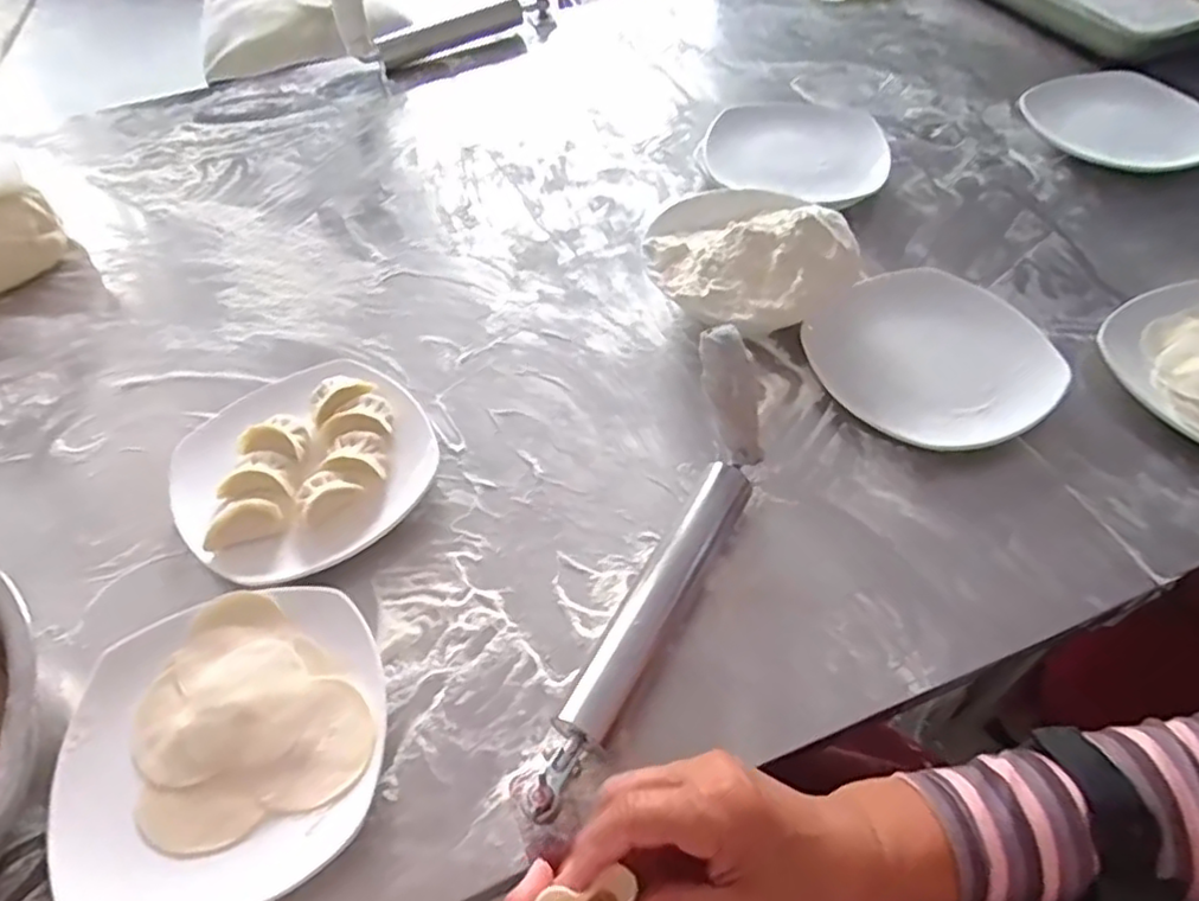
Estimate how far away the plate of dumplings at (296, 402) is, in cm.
54.8
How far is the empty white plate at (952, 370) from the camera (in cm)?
58.6
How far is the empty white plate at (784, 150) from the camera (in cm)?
78.2
